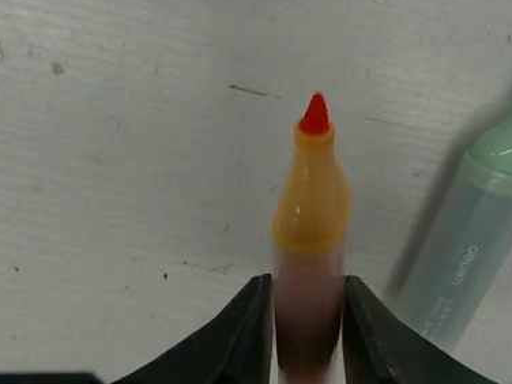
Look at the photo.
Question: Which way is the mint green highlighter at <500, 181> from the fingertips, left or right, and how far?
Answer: Right: 0.050 m

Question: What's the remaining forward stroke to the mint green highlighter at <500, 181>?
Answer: 0.009 m

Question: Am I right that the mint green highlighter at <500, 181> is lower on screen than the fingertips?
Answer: Nope

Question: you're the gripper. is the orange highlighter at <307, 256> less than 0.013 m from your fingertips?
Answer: Nope

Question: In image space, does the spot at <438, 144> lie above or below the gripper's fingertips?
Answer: Above

